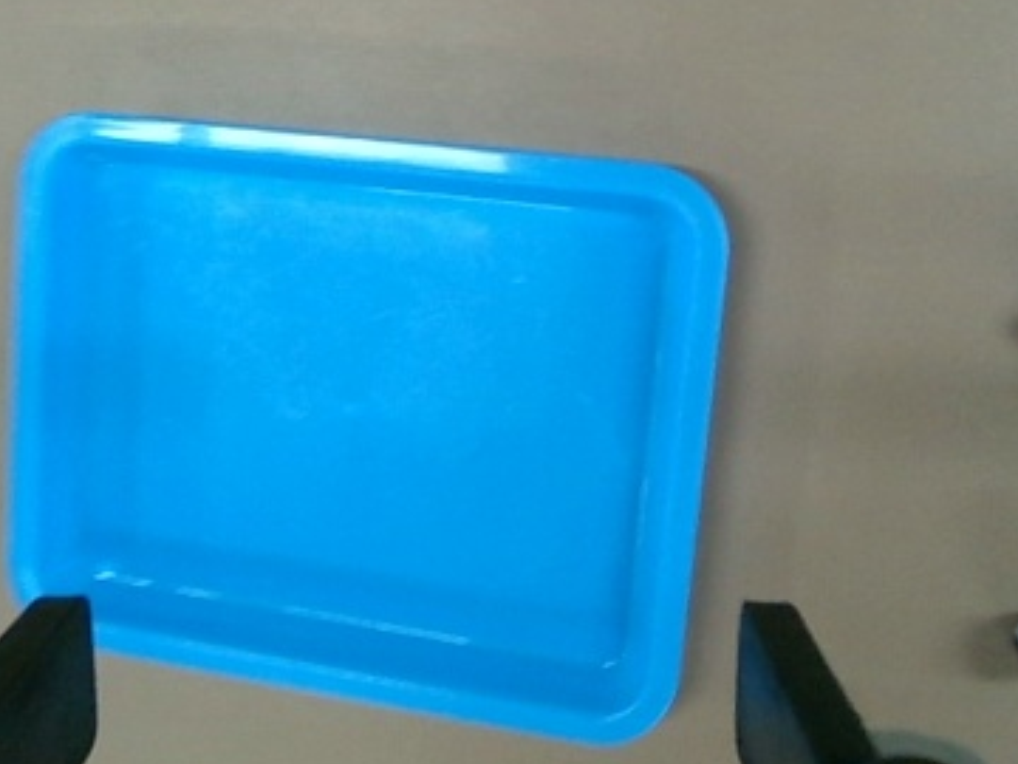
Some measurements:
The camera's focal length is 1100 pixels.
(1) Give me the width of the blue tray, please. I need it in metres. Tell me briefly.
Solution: Maybe 0.332 m.
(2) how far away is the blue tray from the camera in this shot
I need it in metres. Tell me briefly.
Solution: Around 0.529 m.
